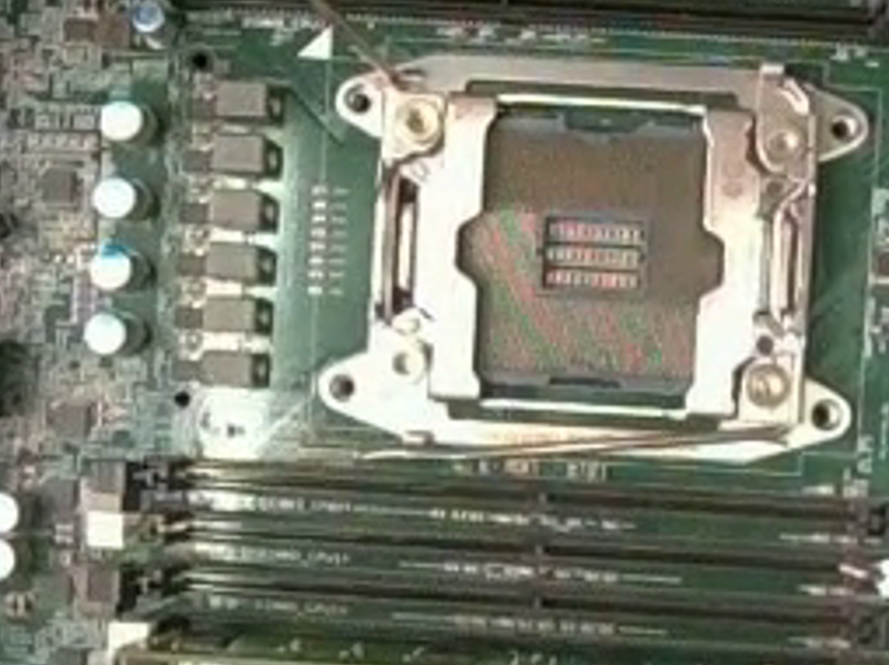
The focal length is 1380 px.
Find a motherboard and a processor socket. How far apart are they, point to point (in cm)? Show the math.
Motherboard: at (547, 372), depth ≈ 26.7 cm
Processor socket: at (593, 232), depth ≈ 26.7 cm
Gap across the image ≈ 2.8 cm
Depth gap = 26.7 - 26.7 = 0.0 cm
Total distance = sqrt(gap across the image^2 + depth gap^2) = sqrt(2.8^2 + 0.0^2) = 2.8 cm
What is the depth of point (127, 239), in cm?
27.1
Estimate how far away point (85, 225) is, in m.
0.271
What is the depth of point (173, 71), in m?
0.270
